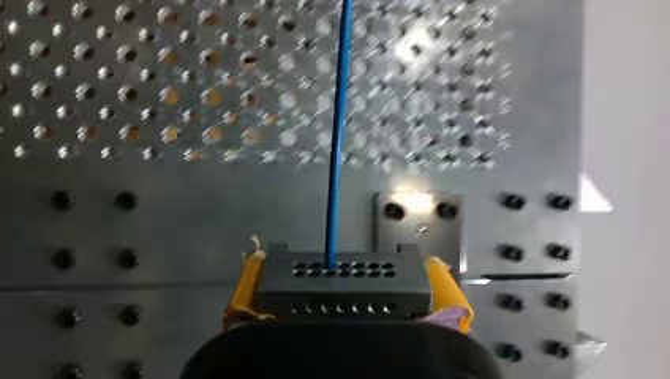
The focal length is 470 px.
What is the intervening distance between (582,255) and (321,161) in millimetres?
181

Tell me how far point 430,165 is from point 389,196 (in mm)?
30

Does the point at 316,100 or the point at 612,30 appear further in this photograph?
the point at 612,30

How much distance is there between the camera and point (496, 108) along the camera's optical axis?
27.1 centimetres

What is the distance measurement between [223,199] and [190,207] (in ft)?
0.06

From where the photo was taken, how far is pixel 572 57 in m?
0.28

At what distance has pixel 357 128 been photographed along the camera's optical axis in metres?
0.26

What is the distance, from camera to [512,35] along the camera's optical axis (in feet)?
0.89

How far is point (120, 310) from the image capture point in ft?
0.80

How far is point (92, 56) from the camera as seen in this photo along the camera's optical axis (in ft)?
0.77

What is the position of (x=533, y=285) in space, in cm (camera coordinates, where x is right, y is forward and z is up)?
(11.6, 28.1, -4.8)

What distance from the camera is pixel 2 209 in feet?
0.77

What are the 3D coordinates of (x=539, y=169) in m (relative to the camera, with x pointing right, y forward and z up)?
(0.118, 0.278, 0.019)

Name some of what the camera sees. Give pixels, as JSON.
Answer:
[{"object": "dark connector", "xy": [348, 291]}]

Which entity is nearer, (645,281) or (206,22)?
(206,22)

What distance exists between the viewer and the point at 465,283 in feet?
0.90

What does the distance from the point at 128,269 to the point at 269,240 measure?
72 mm
